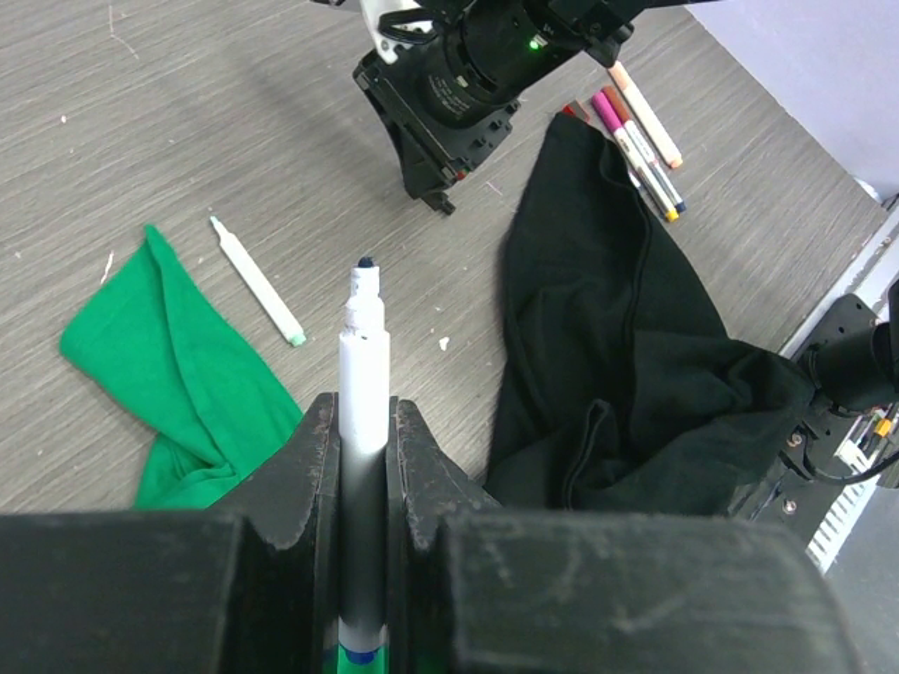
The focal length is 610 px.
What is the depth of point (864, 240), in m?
0.611
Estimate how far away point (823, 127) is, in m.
0.672
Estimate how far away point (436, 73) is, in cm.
35.7
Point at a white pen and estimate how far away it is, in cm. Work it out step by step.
Position in the image: (287, 323)
Opposite edges: (210, 219), (301, 343)
Size in the image = √((301 - 210)² + (343 - 219)²) = 154 px
True size ≈ 11.3 cm
Depth = focal length · true size / size in the image = 610 · 11.3 / 154 = 44.8 cm
